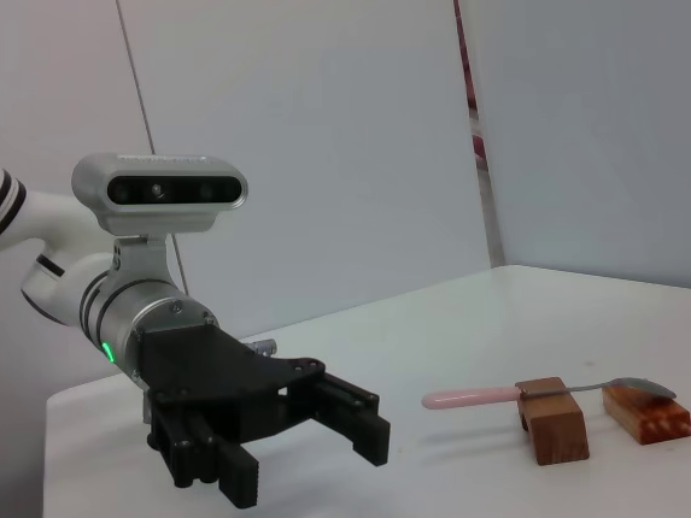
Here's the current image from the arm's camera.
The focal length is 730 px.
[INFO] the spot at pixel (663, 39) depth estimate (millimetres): 668
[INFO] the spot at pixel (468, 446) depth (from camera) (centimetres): 46.0
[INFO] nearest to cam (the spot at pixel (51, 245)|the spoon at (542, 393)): spoon at (542, 393)
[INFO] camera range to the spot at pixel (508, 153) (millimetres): 923
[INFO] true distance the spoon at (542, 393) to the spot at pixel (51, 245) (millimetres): 366
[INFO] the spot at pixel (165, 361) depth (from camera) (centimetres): 37.0
